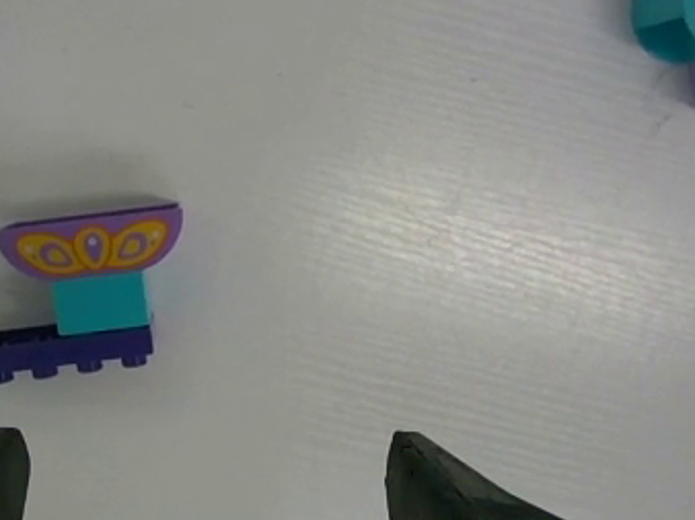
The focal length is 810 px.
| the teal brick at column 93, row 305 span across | 1.8 centimeters. |
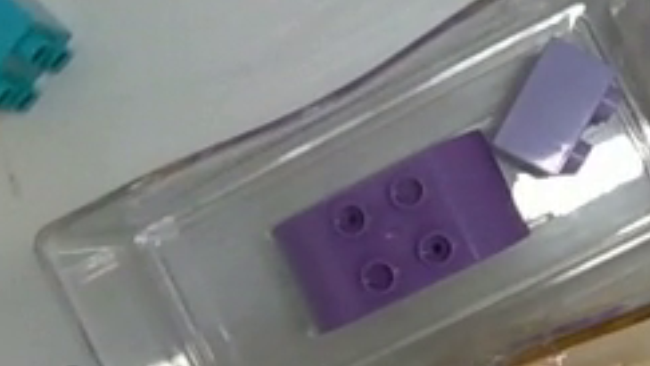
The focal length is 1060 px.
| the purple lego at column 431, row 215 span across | 3.1 centimeters. |
